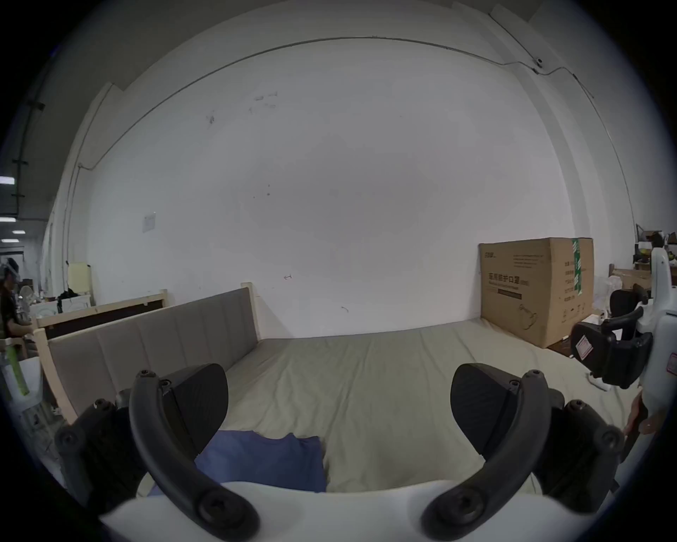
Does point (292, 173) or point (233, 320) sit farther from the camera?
Point (292, 173).
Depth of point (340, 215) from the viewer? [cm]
Roughly 115.1 cm.
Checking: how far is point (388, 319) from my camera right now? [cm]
Roughly 116.5 cm.
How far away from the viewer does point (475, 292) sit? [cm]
Roughly 112.2 cm.
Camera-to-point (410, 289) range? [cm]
Roughly 114.9 cm.
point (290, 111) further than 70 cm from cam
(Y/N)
Y.
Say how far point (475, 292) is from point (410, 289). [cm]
Roughly 47.3 cm.
